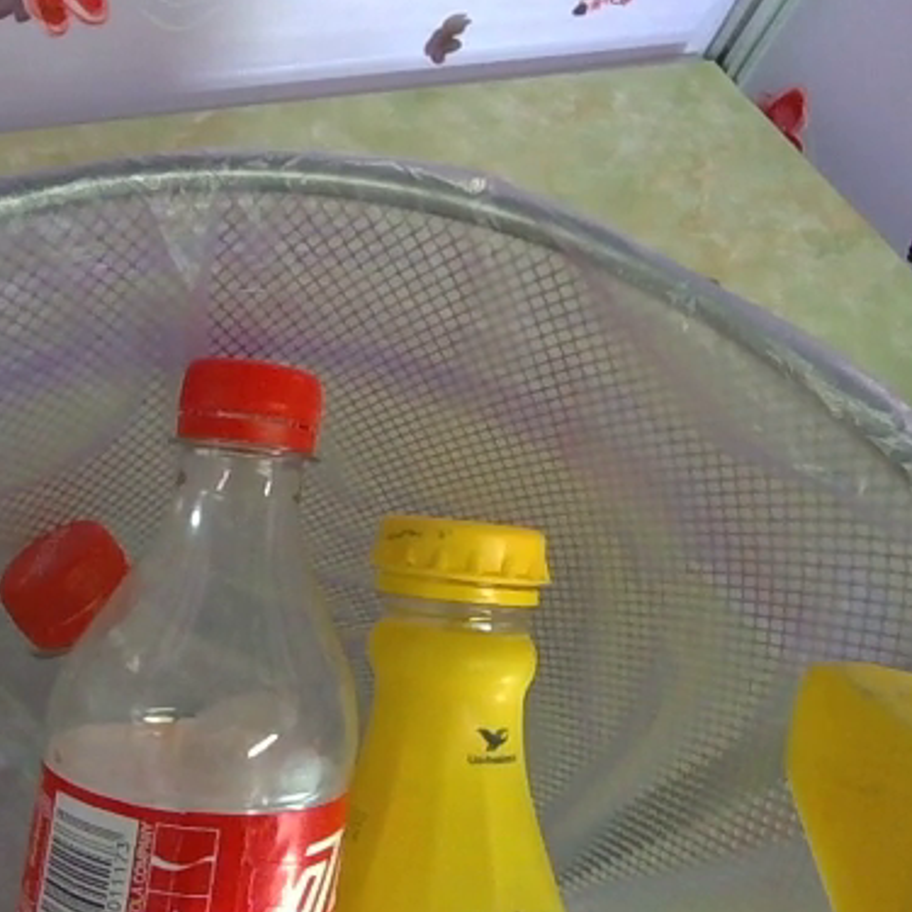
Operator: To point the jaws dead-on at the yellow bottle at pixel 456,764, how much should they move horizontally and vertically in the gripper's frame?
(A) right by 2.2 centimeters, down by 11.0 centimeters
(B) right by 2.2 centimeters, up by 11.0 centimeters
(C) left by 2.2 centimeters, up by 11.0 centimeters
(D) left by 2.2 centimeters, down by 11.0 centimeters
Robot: A
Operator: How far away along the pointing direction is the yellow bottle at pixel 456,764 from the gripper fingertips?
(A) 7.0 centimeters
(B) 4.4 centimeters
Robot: A
